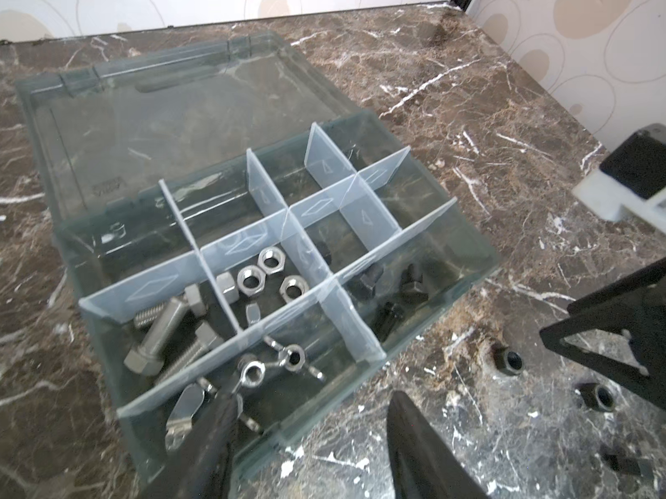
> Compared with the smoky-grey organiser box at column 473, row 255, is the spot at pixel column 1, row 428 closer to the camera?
Yes.
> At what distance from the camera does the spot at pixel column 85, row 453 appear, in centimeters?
Around 17.0cm.
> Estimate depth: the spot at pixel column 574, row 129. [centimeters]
Around 47.8cm.
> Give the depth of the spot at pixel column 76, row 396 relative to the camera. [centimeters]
Around 18.0cm.
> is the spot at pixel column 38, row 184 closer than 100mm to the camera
No.
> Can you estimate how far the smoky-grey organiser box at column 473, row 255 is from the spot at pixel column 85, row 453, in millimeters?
Around 336mm.
